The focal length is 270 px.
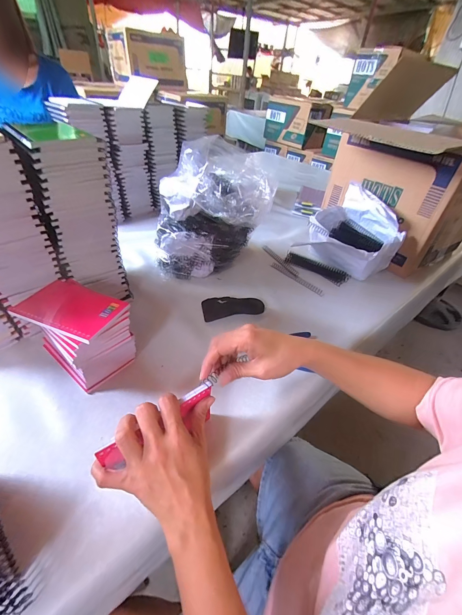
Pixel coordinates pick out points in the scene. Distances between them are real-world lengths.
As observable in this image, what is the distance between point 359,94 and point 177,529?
2.091 meters

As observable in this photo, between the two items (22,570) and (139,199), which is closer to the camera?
(22,570)

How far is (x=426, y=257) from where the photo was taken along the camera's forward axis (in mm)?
658

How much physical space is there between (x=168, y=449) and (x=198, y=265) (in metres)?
0.395

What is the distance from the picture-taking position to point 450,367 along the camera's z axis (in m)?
1.555

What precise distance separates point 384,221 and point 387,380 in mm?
434

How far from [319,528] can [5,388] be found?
46.8 centimetres

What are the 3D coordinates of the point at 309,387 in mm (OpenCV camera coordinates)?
(120, 123, 417)

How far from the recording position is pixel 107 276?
1.614ft

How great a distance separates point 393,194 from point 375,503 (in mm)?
612

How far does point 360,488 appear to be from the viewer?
430 millimetres

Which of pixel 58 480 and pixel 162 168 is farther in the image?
pixel 162 168

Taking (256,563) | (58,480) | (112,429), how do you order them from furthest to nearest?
(256,563)
(112,429)
(58,480)

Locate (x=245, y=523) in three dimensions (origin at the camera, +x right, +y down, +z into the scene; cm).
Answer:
(5.0, 74.7, 94.1)

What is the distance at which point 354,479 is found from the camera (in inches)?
17.94

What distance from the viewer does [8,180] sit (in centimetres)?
33.3

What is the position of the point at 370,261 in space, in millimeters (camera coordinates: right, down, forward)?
(298, -99, 580)

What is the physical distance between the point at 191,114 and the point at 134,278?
1.726 ft

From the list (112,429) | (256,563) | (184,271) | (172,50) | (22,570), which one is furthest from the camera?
(172,50)

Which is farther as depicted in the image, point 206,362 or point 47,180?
point 47,180

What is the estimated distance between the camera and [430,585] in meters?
0.190

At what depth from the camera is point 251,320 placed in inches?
20.19

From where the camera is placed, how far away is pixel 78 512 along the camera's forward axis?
0.936 ft
